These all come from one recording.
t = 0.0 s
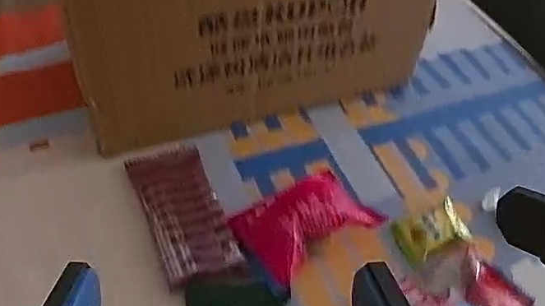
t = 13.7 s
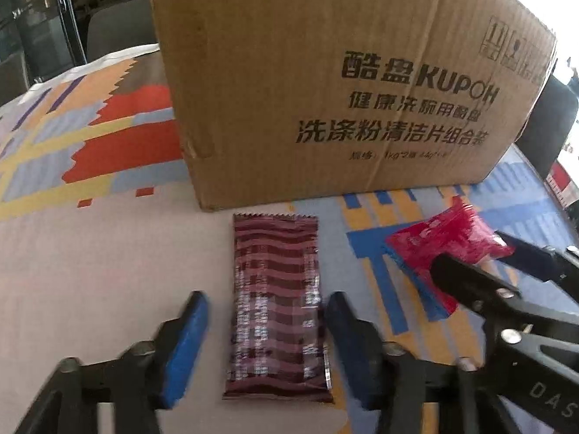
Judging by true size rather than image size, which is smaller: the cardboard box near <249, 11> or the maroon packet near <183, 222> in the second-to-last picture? maroon packet
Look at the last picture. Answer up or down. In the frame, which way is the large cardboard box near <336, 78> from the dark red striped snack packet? up
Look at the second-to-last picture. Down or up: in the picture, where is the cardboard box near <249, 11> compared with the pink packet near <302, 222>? up
